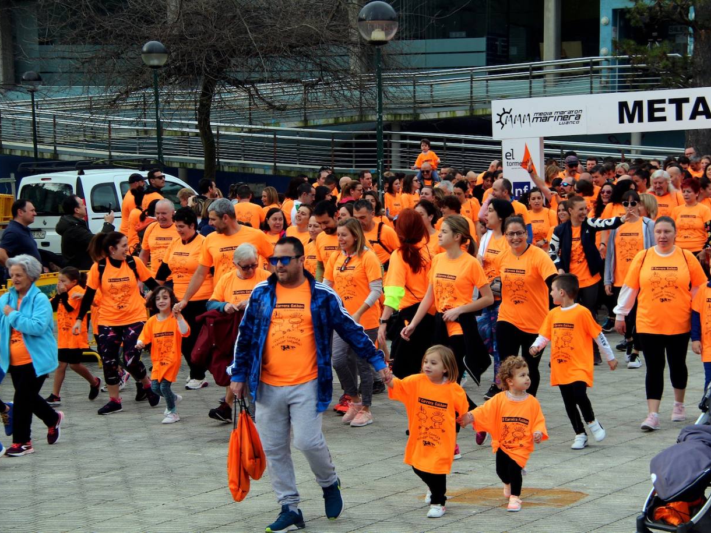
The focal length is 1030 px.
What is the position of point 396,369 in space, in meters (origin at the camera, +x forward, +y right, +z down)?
(8.61, 0.34, 0.86)

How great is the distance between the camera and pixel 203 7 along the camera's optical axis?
21013mm

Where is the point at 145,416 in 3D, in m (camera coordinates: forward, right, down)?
(9.80, -1.99, 1.43)

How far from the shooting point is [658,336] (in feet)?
27.9

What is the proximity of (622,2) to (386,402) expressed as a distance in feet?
83.0

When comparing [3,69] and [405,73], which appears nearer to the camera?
[405,73]

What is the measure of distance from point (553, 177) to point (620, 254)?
4.64 metres

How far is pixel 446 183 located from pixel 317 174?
434 inches

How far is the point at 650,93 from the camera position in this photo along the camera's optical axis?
13427mm

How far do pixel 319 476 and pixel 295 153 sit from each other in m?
21.3

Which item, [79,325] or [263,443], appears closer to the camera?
[263,443]

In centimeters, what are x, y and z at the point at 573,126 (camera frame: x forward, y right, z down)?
(1383, 293, -188)

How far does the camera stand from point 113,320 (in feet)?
32.5

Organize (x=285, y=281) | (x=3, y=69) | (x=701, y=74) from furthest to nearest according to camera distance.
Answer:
(x=3, y=69), (x=701, y=74), (x=285, y=281)

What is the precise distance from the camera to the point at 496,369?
9130 mm

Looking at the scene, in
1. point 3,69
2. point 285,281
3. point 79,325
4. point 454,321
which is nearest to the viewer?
point 285,281

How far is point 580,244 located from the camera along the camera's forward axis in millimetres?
11322

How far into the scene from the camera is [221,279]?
8.86 metres

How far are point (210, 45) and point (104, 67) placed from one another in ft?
9.04

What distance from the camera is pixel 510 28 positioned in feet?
122

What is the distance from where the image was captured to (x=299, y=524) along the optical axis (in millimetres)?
6277

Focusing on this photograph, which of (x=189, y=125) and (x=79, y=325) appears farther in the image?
(x=189, y=125)

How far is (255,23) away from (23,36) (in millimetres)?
14407
